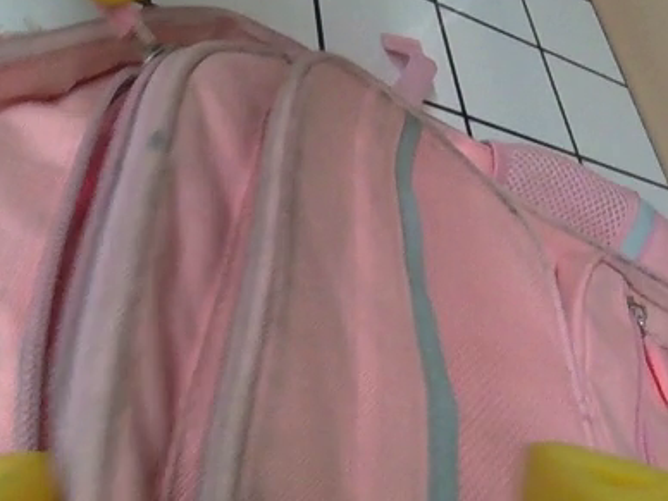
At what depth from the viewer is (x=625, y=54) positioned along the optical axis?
60.1 cm

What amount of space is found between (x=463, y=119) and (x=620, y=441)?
218 millimetres

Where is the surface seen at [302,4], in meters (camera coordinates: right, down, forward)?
(-0.018, -0.140, 0.382)

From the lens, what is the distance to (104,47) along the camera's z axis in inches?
7.24

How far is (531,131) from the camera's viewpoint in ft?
1.47

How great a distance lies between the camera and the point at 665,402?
0.949ft

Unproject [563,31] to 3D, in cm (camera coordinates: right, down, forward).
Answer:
(18.1, -17.3, 55.2)

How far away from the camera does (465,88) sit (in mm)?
432

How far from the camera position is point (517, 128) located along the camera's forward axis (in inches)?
17.41

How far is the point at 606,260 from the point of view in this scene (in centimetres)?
30.9

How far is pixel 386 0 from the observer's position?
1.412 ft

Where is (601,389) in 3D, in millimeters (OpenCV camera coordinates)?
(98, 51, 260)

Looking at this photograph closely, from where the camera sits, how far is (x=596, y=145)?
49.1 centimetres

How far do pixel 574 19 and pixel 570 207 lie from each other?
308mm
